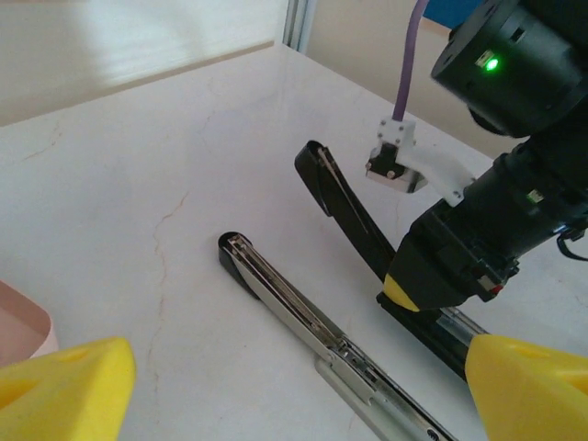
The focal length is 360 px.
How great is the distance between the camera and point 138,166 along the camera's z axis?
41.1 cm

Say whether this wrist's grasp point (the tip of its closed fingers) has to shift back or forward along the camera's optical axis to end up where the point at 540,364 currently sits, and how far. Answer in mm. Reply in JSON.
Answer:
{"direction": "back", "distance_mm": 21}

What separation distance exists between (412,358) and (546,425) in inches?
10.65

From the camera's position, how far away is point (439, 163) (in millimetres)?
250

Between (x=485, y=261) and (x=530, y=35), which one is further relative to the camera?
(x=485, y=261)

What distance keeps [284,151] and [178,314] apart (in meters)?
0.261

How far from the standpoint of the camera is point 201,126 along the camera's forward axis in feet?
1.589

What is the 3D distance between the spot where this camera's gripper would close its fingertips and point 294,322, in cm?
20.8

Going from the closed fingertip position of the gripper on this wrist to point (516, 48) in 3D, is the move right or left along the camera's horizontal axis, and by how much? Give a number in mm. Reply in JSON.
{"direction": "right", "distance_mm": 100}

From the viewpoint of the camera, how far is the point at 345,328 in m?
0.324

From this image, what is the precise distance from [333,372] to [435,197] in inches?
11.29

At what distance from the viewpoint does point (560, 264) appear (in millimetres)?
434

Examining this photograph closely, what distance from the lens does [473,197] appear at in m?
0.231

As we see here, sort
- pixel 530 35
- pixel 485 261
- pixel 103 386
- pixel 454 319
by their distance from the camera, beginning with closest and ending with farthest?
pixel 103 386 < pixel 530 35 < pixel 485 261 < pixel 454 319

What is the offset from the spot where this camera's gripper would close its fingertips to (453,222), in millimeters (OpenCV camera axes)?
(102, -33, 140)

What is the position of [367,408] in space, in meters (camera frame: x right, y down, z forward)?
(0.056, 0.144, 0.274)

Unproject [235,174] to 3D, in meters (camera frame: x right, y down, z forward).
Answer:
(-0.071, -0.055, 0.434)

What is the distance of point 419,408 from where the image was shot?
25.9cm

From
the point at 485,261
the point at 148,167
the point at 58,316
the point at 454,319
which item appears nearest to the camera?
the point at 485,261

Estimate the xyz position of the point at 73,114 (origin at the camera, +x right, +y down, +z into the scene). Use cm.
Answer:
(-27.9, -13.3, 45.0)

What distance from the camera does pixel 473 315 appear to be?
0.359 metres

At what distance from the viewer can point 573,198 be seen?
0.652 ft

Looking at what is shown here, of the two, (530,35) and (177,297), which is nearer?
(530,35)

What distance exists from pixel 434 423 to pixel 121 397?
0.790ft

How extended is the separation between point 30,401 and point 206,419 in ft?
0.731

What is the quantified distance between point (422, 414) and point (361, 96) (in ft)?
1.688

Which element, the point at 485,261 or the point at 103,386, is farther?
the point at 485,261
